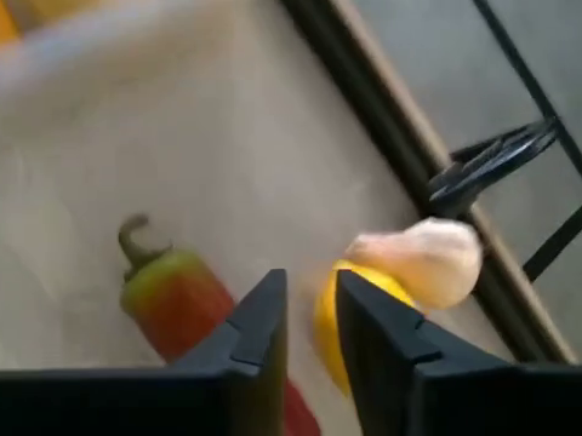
If I'm looking through this camera, how far away is the spot at (x=534, y=142)? -> Approx. 21.7 centimeters.
Work out which of the spot at (x=91, y=190) and the spot at (x=349, y=284) is closer to the camera. -> The spot at (x=349, y=284).
What's the straight distance from the garlic bulb at (x=421, y=259) over to the spot at (x=559, y=155)? -> Approx. 164.6 centimeters.
What margin of depth does the spot at (x=559, y=155) have over the garlic bulb at (x=421, y=259)? -> Approx. 131.3 centimeters.
What depth does the camera see the spot at (x=1, y=162) at? -> Approx. 17.0 centimeters.
